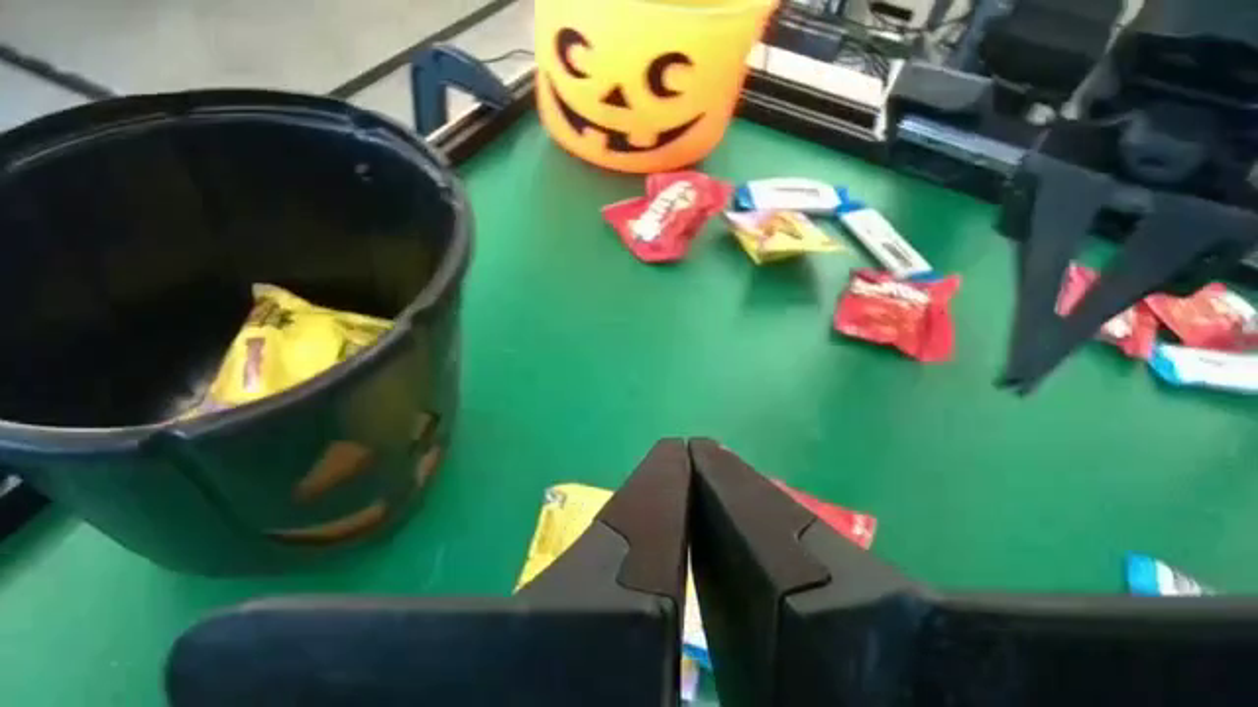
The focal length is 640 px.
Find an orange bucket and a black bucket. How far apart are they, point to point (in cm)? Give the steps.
Orange bucket: pixel (639, 79), depth ≈ 42.0 cm
Black bucket: pixel (234, 295), depth ≈ 31.0 cm
Offset in the image plane ≈ 25.2 cm
Depth offset = 42.0 - 31.0 = 11.0 cm
Straight-line distance = √(offset in the image plane² + depth offset²) = √(25.2² + 11.0²) = 27.5 cm
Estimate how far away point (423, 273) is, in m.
0.29
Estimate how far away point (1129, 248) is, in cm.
20.9
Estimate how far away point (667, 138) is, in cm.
46.1
